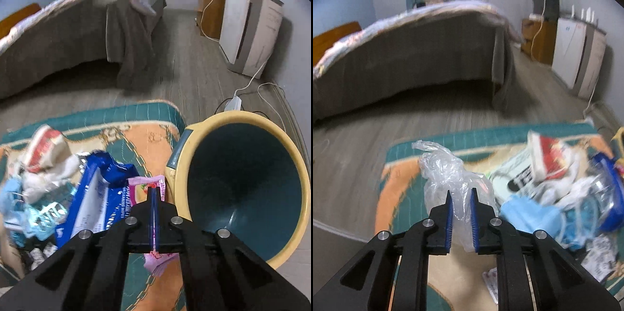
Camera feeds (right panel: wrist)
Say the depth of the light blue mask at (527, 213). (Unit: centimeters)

Looks like 14.5 centimeters.

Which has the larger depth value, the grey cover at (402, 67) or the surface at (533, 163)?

The grey cover at (402, 67), I'd say.

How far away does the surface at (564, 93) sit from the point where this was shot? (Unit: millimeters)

Estimated at 838 millimeters.

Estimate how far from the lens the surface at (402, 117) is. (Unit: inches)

The depth is 28.3 inches.

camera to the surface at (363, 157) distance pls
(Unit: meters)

Somewhere near 0.579 meters.

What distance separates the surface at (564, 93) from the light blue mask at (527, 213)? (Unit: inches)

The distance is about 42.3 inches.

